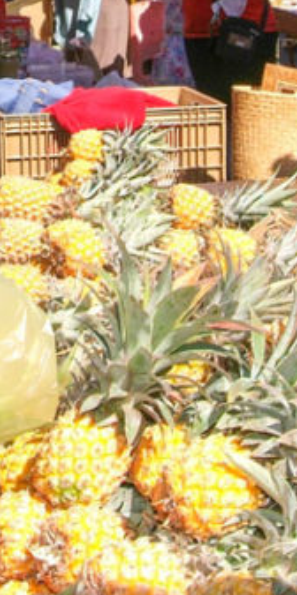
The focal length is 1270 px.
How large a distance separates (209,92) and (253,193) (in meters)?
3.46

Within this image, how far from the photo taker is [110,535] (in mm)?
2168

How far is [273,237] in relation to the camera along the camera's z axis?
3225 mm

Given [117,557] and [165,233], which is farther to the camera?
[165,233]

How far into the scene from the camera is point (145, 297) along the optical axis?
2377 mm

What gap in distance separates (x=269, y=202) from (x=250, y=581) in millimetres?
1848

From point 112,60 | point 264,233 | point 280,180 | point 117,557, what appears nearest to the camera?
point 117,557

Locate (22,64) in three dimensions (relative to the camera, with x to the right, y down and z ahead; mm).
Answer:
(-554, -1023, 5562)

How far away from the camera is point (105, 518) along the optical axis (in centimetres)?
219

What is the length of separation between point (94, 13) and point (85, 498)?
7013mm

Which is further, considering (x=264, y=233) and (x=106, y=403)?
(x=264, y=233)

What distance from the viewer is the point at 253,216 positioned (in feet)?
11.9

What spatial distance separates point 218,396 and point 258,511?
374mm

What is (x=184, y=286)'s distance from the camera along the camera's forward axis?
2396 millimetres

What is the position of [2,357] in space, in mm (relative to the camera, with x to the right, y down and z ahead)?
(-245, 100, 2170)

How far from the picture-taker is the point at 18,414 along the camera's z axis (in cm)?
218

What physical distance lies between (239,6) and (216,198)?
3.33m

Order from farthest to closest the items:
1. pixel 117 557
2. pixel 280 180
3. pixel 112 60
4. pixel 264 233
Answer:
1. pixel 112 60
2. pixel 280 180
3. pixel 264 233
4. pixel 117 557

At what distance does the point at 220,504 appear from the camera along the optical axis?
207 centimetres

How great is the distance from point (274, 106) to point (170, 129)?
526mm

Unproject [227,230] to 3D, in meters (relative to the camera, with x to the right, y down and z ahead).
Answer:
(0.21, -0.18, 3.38)

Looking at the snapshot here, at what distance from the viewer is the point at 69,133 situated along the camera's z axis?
4585mm

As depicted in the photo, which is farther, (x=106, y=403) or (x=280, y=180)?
(x=280, y=180)
